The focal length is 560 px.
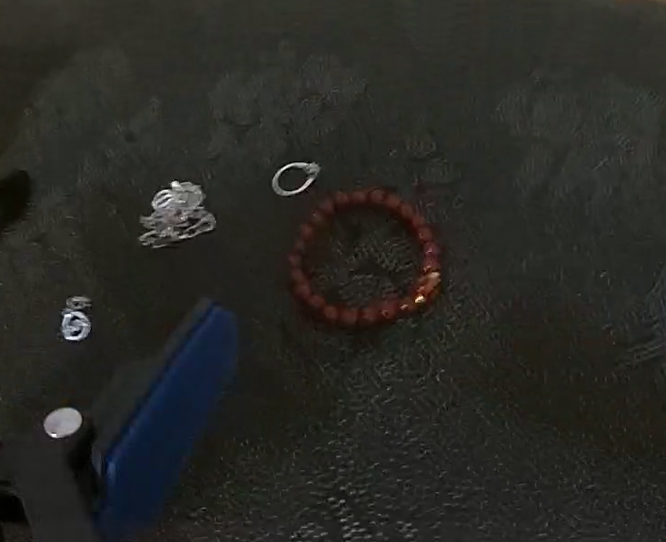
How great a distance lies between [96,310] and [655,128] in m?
0.289

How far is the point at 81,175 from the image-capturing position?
0.293 m

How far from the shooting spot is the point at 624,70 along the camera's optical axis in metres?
0.271

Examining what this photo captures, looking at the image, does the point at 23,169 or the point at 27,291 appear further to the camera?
the point at 23,169

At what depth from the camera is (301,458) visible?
0.644ft

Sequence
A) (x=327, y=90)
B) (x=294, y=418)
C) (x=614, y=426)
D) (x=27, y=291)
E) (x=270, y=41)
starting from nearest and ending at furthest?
(x=614, y=426) < (x=294, y=418) < (x=27, y=291) < (x=327, y=90) < (x=270, y=41)

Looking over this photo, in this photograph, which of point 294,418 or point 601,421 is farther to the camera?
point 294,418

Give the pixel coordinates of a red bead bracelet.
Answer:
[365, 259]

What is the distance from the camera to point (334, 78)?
0.989 ft

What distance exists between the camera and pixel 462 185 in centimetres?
24.7

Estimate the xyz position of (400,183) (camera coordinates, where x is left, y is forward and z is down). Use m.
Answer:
(-0.031, 0.254, -0.040)

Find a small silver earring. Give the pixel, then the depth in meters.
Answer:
(74,323), 0.241 meters

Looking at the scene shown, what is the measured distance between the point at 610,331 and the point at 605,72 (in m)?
0.162

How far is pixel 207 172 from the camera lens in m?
0.277

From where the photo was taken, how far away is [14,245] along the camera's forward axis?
0.274 meters

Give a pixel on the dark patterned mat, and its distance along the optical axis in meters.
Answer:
[547, 509], 0.170 meters

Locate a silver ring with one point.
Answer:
(294, 177)

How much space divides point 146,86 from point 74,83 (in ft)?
0.219

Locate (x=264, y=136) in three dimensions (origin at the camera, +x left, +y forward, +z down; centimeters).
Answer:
(3.7, 28.5, -6.8)

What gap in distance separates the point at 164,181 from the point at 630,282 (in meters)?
0.226

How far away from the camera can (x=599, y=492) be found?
6.61 inches
